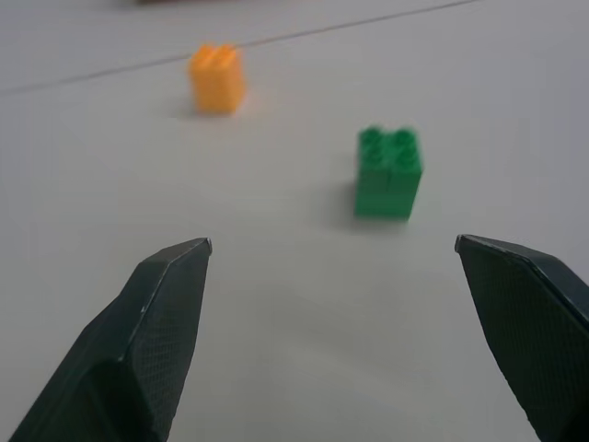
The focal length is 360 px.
- Is the gap between the camera and the spot at (541, 271) smaller than 20 centimeters? (yes/no)
- yes
- Compare the spot at (155, 268) with the spot at (209, 102): which one is closer to the camera?
- the spot at (155, 268)
- Distance of the spot at (517, 375) from the lens, in cm?
- around 7.2 centimeters
- Taking 14 centimeters as the threshold, is the spot at (526, 297) beyond it from the camera? (yes/no)
- no
- Depth estimate for the spot at (497, 261), please. In cm, please.
- around 8.0 centimeters
